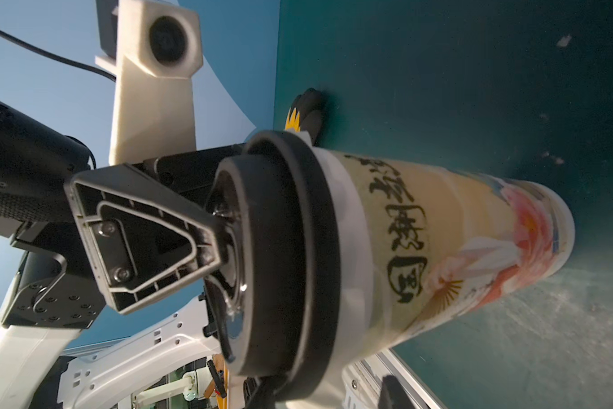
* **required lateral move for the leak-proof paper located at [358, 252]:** right
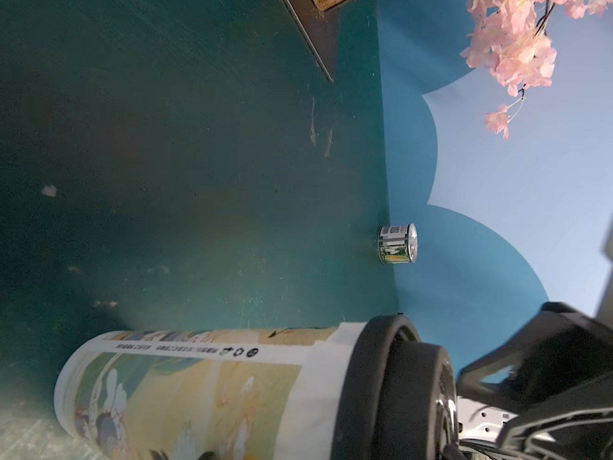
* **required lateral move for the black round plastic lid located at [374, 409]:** right
